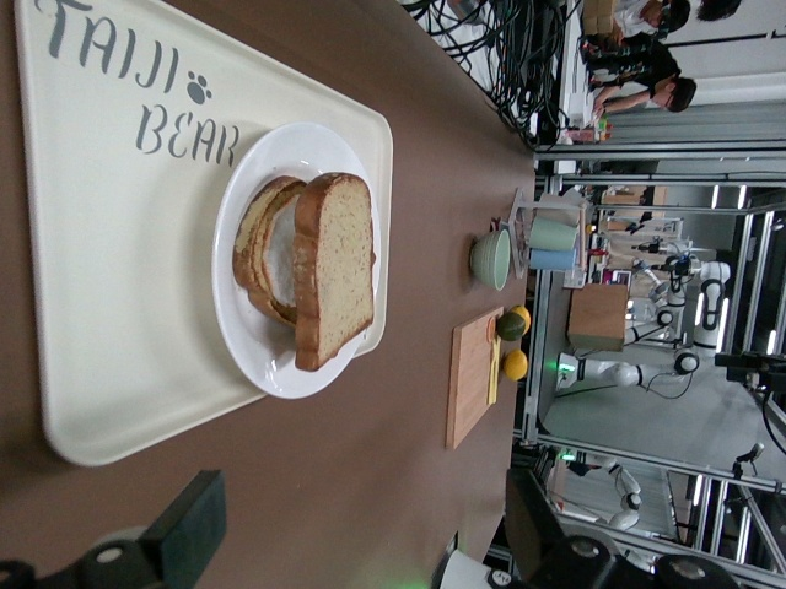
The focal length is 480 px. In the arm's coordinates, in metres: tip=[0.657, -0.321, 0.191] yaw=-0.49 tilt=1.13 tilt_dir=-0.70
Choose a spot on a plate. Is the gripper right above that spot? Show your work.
Plate: at (301, 150)
Where the gripper would land: (46, 383)
Gap right in the picture ≈ 0.225 m
Gap up in the picture ≈ 0.119 m
Picture right, in the arm's axes = (cos(yaw), sin(yaw)) = (cos(-0.49), sin(-0.49)) = (0.882, -0.471)
Picture up, in the arm's axes = (-sin(yaw), cos(yaw)) = (0.471, 0.882)
Move = gap right * picture right + gap up * picture up = 0.225 * (0.882, -0.471) + 0.119 * (0.471, 0.882) = (0.254, -0.001) m
New position = tip + move = (0.657, -0.321) + (0.254, -0.001) = (0.911, -0.322) m
Distance to move = sqrt(0.254^2 + (-0.001)^2) = 0.254 m
Lined up (within 0.02 m)? 0.254 >= 0.02, so no
